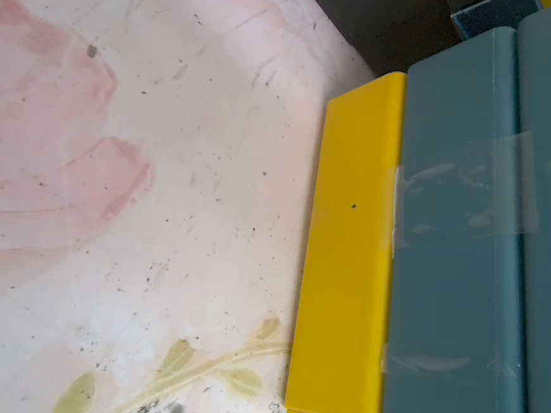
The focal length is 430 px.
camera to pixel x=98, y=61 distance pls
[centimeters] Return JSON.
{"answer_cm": 23.9}
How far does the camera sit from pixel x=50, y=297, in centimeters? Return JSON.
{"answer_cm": 21.3}
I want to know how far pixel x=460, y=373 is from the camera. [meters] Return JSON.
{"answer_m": 0.182}
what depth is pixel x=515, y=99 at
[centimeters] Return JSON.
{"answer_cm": 20.2}
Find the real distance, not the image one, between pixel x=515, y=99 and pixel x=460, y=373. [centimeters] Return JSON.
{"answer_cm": 13.4}
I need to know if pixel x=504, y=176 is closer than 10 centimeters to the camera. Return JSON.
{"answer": false}
